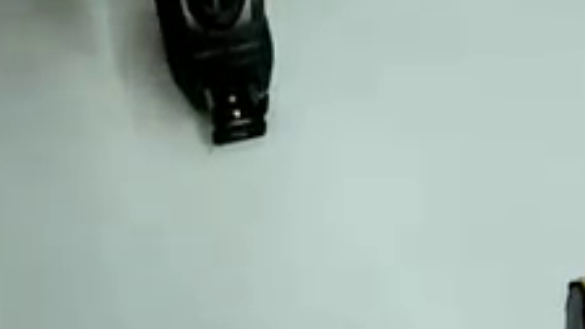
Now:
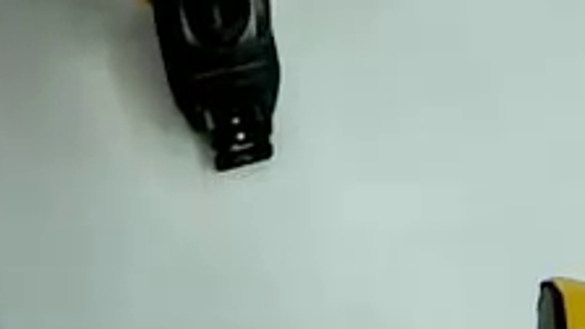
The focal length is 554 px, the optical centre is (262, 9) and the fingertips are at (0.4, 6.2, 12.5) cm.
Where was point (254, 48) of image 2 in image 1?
[249, 31]
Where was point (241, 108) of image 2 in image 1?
[237, 87]
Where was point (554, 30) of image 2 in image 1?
[537, 19]
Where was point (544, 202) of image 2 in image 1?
[531, 190]
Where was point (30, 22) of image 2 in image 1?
[34, 7]
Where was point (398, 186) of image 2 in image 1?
[387, 170]
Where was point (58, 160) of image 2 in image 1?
[60, 139]
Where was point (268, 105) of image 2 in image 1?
[262, 83]
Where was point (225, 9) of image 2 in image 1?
out of view
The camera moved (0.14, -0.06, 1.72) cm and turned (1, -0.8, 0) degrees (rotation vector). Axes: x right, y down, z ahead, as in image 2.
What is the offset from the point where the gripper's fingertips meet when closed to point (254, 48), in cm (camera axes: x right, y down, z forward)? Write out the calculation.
Same point in image 1: (249, 31)
Lens distortion: small
Corrected for the turn = (249, 31) rotated by (-1, 0.8, 0) degrees = (257, 41)
Shift in y = 41 - 48 = -7 px, too small to triangulate
Estimated depth ≈ 21.7 cm
Right of the camera = (x - centre x) * depth / focal length = (254 - 262) * 21.7 / 554 = -0.3 cm
Down from the camera = (y - centre y) * depth / focal length = (48 - 9) * 21.7 / 554 = 1.5 cm
Offset = (right, down, depth) - fingertips = (-0.3, 1.5, 21.7) - (0.4, 6.2, 12.5) = (-0.7, -4.7, 9.2) cm
Between the fingers? no
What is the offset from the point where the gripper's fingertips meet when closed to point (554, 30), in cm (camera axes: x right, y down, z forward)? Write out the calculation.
Same point in image 1: (537, 19)
Lens distortion: too large to triangulate
Estimated depth ≈ 27.1 cm
Right of the camera ≈ 15.9 cm
Down from the camera ≈ 1.1 cm
Offset = (right, down, depth) - fingertips = (15.9, 1.1, 27.1) - (0.4, 6.2, 12.5) = (15.5, -5.1, 14.6) cm
Between the fingers? no
